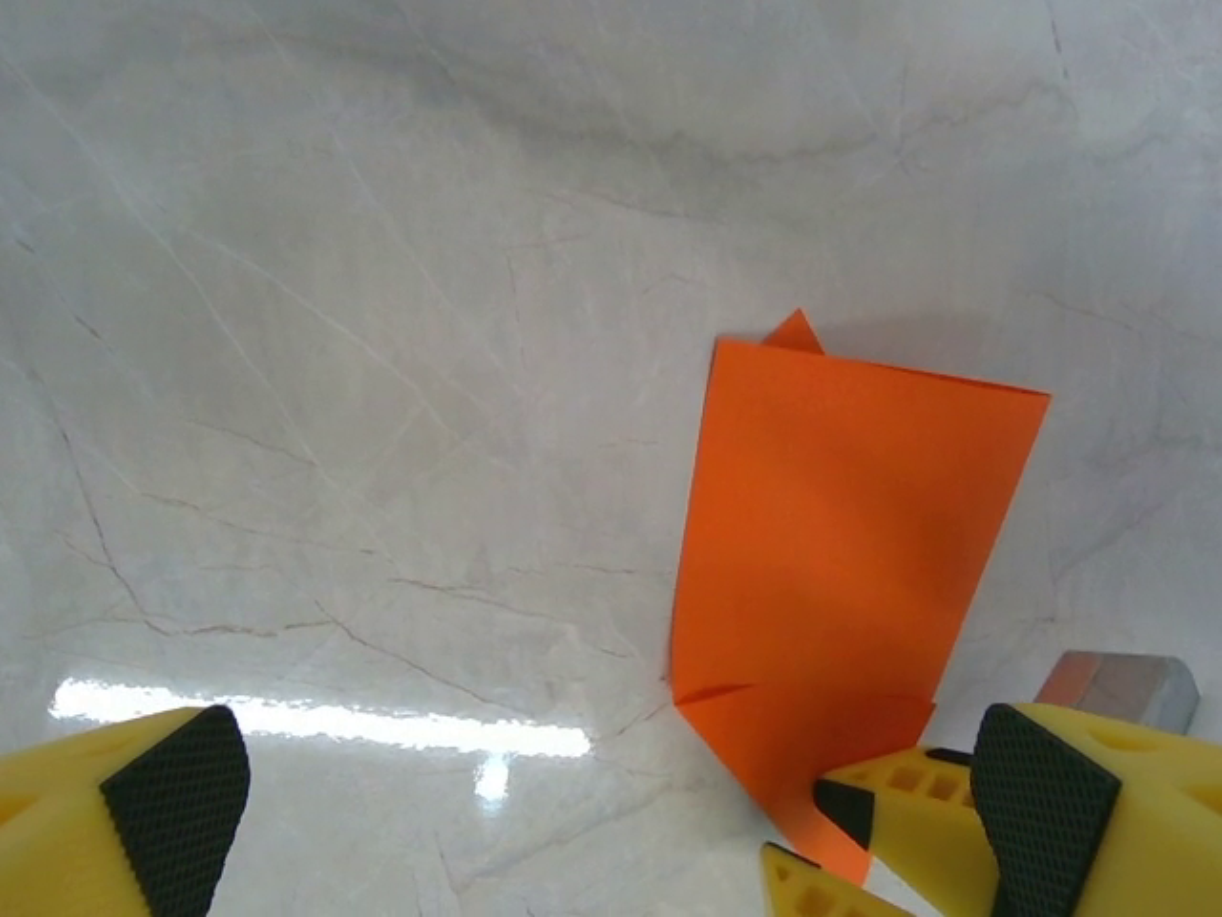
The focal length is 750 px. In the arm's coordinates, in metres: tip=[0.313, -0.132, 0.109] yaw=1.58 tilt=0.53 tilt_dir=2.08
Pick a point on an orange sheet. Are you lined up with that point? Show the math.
Orange sheet: pixel (854, 482)
Going straight down, the gripper lands at: (422, 542)
Offset right in the picture ≈ 0.127 m
Offset up in the picture ≈ 0.001 m
Picture right, in the arm's axes = (cos(yaw), sin(yaw)) = (cos(1.58), sin(1.58)) = (-0.009, 1.000)
Picture up, in the arm's axes = (-sin(yaw), cos(yaw)) = (-1.000, -0.009)
Move = offset right × picture right + offset up × picture up = 0.127 × (-0.009, 1.000) + 0.001 × (-1.000, -0.009) = (-0.002, 0.127) m
Goal = tip + move = (0.313, -0.132) + (-0.002, 0.127) = (0.311, -0.005) m
Distance to move = √((-0.002)² + 0.127²) = 0.127 m
Lined up (within 0.02 m)? 0.127 ≥ 0.02, so no
